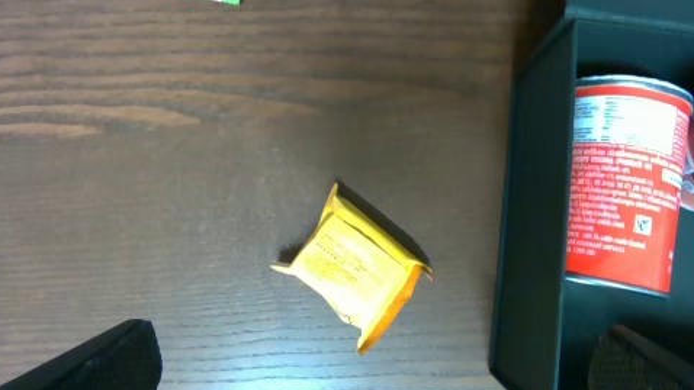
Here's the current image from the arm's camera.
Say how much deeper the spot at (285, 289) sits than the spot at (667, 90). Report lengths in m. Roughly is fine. 0.06m.
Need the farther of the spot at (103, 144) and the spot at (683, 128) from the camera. The spot at (103, 144).
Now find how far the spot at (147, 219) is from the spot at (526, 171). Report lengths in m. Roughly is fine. 0.22m.
